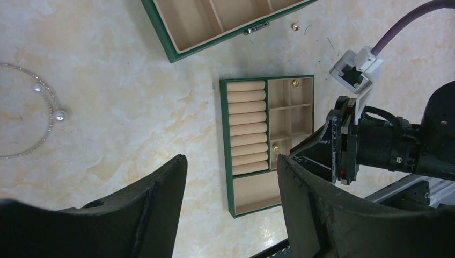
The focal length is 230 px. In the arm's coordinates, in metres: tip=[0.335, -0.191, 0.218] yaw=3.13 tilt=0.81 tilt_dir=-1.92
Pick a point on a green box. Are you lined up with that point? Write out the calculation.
Green box: at (253, 190)
Going straight down, the gripper lands at: (186, 126)
Offset right in the image: about 0.111 m
Offset up in the image: about -0.113 m
Image right, in the arm's axes = (cos(yaw), sin(yaw)) = (cos(3.13), sin(3.13)) = (-1.000, 0.012)
Image up, in the arm's axes = (-sin(yaw), cos(yaw)) = (-0.012, -1.000)
Move = offset right * image right + offset up * image up = 0.111 * (-1.000, 0.012) + (-0.113) * (-0.012, -1.000) = (-0.110, 0.114) m
Target = tip + move = (0.335, -0.191) + (-0.110, 0.114) = (0.225, -0.077) m
Distance to move = sqrt((-0.110)^2 + 0.114^2) = 0.158 m
Lined up (within 0.02 m)? 0.158 >= 0.02, so no
